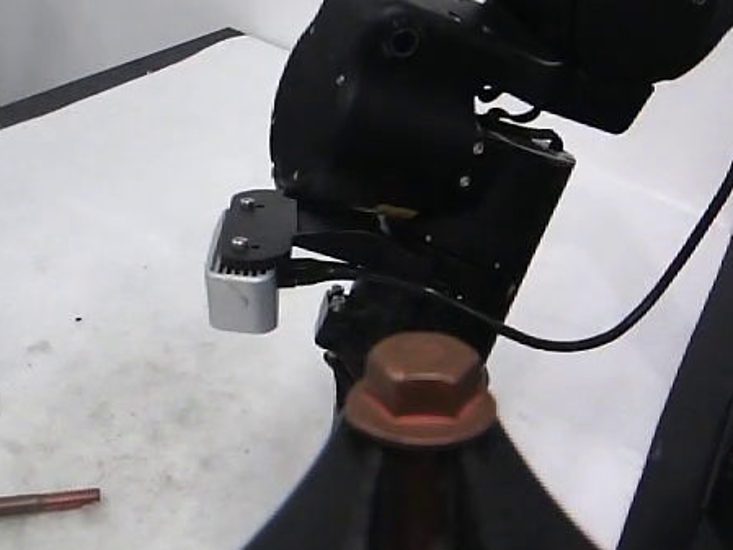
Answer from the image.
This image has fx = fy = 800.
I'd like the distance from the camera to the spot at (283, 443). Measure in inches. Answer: Its depth is about 19.3in.
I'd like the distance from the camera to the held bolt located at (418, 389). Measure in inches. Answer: Its depth is about 4.0in.
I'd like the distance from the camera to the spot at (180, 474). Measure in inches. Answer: Its depth is about 18.3in.
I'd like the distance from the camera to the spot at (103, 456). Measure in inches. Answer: Its depth is about 18.4in.
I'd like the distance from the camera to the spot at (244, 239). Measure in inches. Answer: Its depth is about 10.9in.
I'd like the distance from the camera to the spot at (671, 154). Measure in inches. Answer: Its depth is about 30.4in.
